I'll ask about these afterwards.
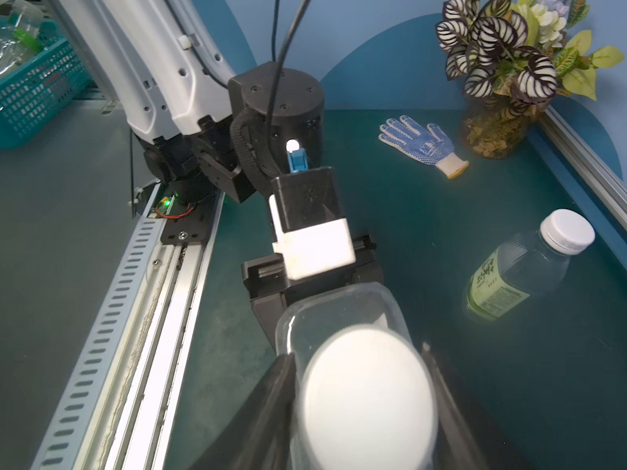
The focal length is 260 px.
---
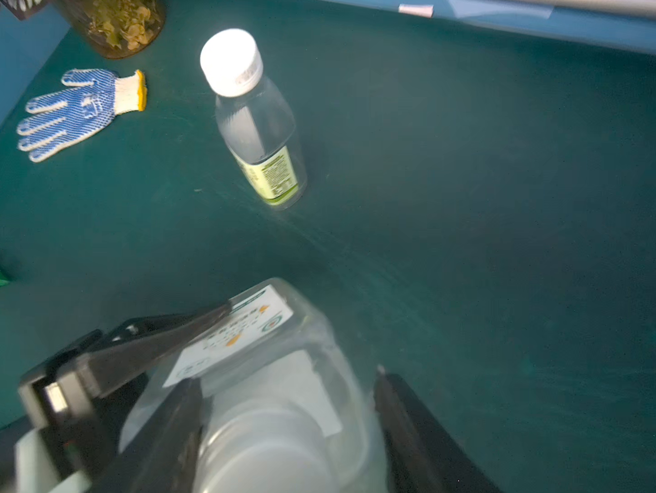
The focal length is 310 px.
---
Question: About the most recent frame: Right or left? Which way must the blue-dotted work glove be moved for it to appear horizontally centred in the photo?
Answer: Right.

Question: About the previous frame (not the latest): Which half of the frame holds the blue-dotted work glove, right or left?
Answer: Right.

